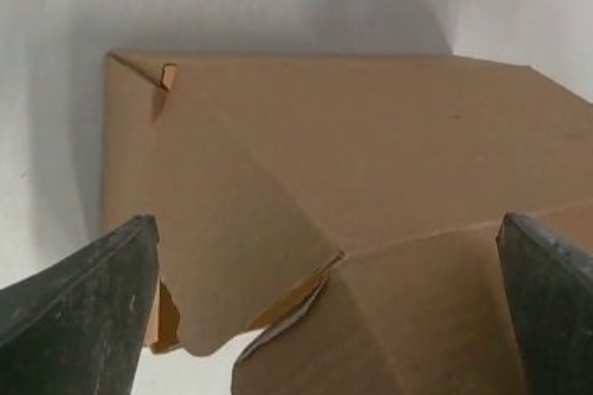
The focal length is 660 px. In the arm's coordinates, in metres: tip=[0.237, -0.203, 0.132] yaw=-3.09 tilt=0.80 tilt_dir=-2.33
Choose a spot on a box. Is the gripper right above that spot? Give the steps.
Box: pixel (330, 195)
Going straight down, the gripper lands at: (323, 218)
Offset right in the picture ~ 0.003 m
Offset up in the picture ~ 0.005 m
Picture right, in the arm's axes = (cos(yaw), sin(yaw)) = (cos(-3.09), sin(-3.09)) = (-0.999, -0.052)
Picture up, in the arm's axes = (-sin(yaw), cos(yaw)) = (0.052, -0.999)
Move = offset right * picture right + offset up * picture up = 0.003 * (-0.999, -0.052) + 0.005 * (0.052, -0.999) = (-0.003, -0.005) m
Target = tip + move = (0.237, -0.203) + (-0.003, -0.005) = (0.234, -0.208) m
Length of the move = sqrt((-0.003)**2 + (-0.005)**2) = 0.006 m
Lined up (within 0.02 m)? 0.006 < 0.02, so yes
